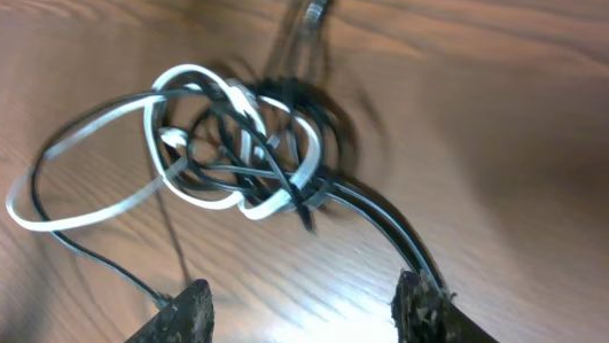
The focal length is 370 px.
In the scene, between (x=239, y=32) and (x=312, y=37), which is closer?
(x=312, y=37)

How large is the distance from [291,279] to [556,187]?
0.149 m

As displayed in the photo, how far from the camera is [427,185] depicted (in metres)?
0.202

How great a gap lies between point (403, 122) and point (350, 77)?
46 mm

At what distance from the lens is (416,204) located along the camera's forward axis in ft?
0.666

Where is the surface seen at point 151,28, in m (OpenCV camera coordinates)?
(-0.140, -0.131, 0.339)

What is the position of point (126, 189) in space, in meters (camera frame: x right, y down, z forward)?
(-0.154, 0.016, 0.317)

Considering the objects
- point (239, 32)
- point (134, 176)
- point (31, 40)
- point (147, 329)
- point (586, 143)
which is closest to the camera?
point (147, 329)

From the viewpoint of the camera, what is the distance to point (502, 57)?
19.6 cm

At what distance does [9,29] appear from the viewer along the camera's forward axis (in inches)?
19.04

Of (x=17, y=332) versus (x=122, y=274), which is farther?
(x=17, y=332)

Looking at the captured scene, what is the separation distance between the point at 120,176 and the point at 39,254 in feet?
0.454

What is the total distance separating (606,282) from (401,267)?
0.285 ft

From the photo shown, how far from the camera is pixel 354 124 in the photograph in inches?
8.98

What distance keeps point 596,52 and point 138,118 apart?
0.321 metres

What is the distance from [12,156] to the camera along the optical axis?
1.390ft

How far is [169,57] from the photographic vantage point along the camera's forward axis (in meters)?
0.320

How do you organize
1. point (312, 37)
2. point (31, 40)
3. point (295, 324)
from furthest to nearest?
point (31, 40)
point (312, 37)
point (295, 324)

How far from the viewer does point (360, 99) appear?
0.752 ft

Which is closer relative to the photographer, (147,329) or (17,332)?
(147,329)

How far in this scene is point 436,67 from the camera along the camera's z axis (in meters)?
0.211

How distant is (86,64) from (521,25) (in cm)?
38.8

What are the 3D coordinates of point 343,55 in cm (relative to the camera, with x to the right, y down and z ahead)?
(2.5, -7.4, 24.0)
